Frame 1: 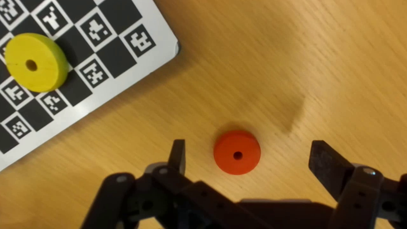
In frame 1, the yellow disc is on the left.
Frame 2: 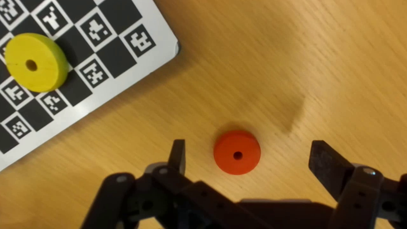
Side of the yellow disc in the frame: left.
